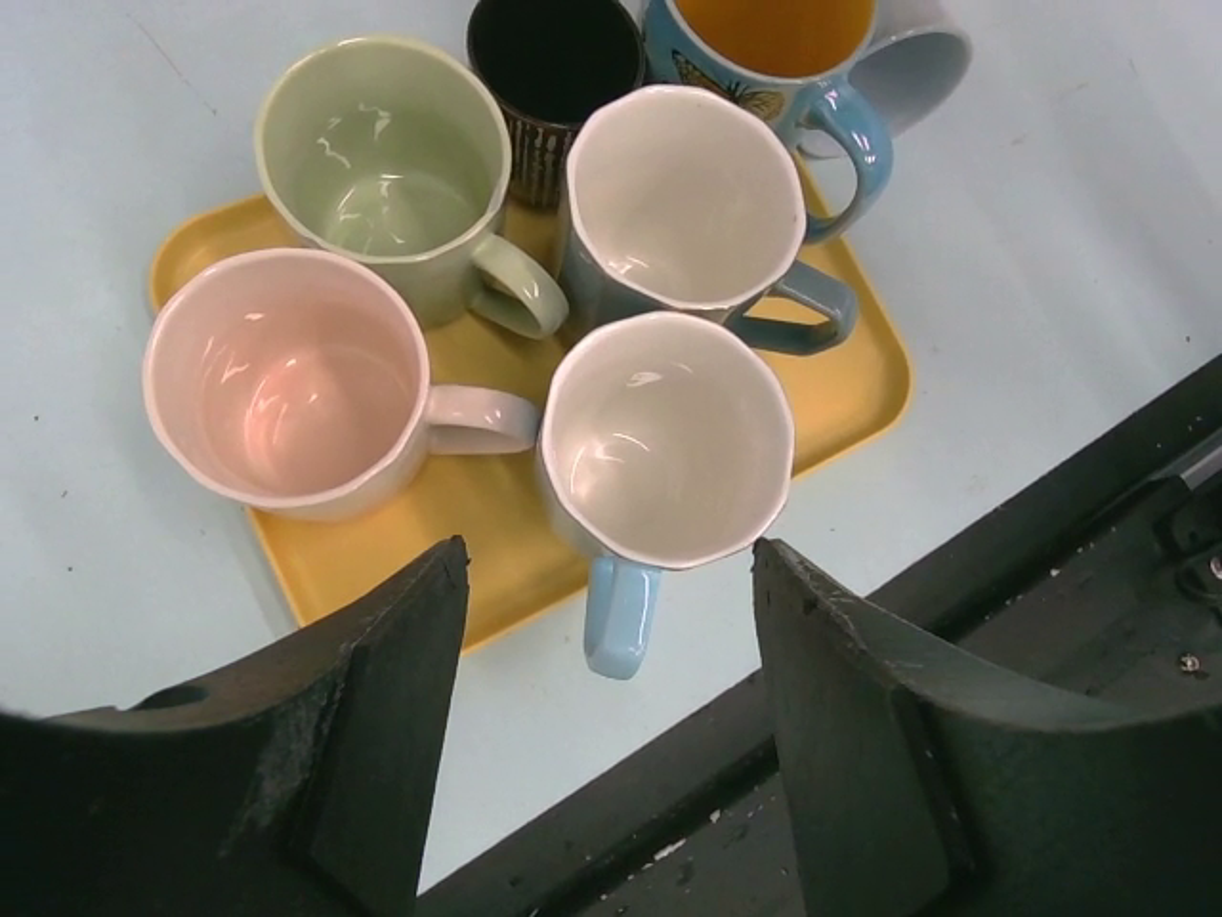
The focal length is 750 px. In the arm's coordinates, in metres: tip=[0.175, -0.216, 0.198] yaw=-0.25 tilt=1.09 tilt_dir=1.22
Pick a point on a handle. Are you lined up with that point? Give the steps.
Handle: at (621, 600)
Going straight down, the gripper lands at: (536, 588)
Gap right in the image ≈ 0.019 m
Gap up in the image ≈ -0.007 m
Image right, in the arm's axes = (cos(yaw), sin(yaw)) = (cos(-0.25), sin(-0.25)) = (0.969, -0.247)
Image up, in the arm's axes = (-sin(yaw), cos(yaw)) = (0.247, 0.969)
Move = gap right × image right + gap up × image up = 0.019 × (0.969, -0.247) + (-0.007) × (0.247, 0.969) = (0.017, -0.011) m
New position = tip + move = (0.175, -0.216) + (0.017, -0.011) = (0.192, -0.227) m
Length of the move = √(0.017² + (-0.011)²) = 0.02025 m
Lined up (within 0.02 m)? 0.02025 ≥ 0.02, so no
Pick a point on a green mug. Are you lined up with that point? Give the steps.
Green mug: at (384, 153)
Going straight down, the gripper lands at: (536, 588)
Gap right in the image ≈ -0.070 m
Gap up in the image ≈ 0.186 m
Image right, in the arm's axes = (cos(yaw), sin(yaw)) = (cos(-0.25), sin(-0.25)) = (0.969, -0.247)
Image up, in the arm's axes = (-sin(yaw), cos(yaw)) = (0.247, 0.969)
Move = gap right × image right + gap up × image up = -0.070 × (0.969, -0.247) + 0.186 × (0.247, 0.969) = (-0.022, 0.198) m
New position = tip + move = (0.175, -0.216) + (-0.022, 0.198) = (0.153, -0.018) m
Length of the move = √((-0.022)² + 0.198²) = 0.199 m
Lined up (within 0.02 m)? 0.199 ≥ 0.02, so no
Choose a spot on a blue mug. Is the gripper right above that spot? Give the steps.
Blue mug: at (778, 58)
Going straight down, the gripper lands at: (536, 588)
Gap right in the image ≈ 0.095 m
Gap up in the image ≈ 0.221 m
Image right, in the arm's axes = (cos(yaw), sin(yaw)) = (cos(-0.25), sin(-0.25)) = (0.969, -0.247)
Image up, in the arm's axes = (-sin(yaw), cos(yaw)) = (0.247, 0.969)
Move = gap right × image right + gap up × image up = 0.095 × (0.969, -0.247) + 0.221 × (0.247, 0.969) = (0.147, 0.191) m
New position = tip + move = (0.175, -0.216) + (0.147, 0.191) = (0.322, -0.025) m
Length of the move = √(0.147² + 0.191²) = 0.241 m
Lined up (within 0.02 m)? 0.241 ≥ 0.02, so no
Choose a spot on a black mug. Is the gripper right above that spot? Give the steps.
Black mug: at (554, 58)
Going straight down, the gripper lands at: (536, 588)
Gap right in the image ≈ 0.000 m
Gap up in the image ≈ 0.215 m
Image right, in the arm's axes = (cos(yaw), sin(yaw)) = (cos(-0.25), sin(-0.25)) = (0.969, -0.247)
Image up, in the arm's axes = (-sin(yaw), cos(yaw)) = (0.247, 0.969)
Move = gap right × image right + gap up × image up = 0.000 × (0.969, -0.247) + 0.215 × (0.247, 0.969) = (0.053, 0.208) m
New position = tip + move = (0.175, -0.216) + (0.053, 0.208) = (0.228, -0.008) m
Length of the move = √(0.053² + 0.208²) = 0.215 m
Lined up (within 0.02 m)? 0.215 ≥ 0.02, so no
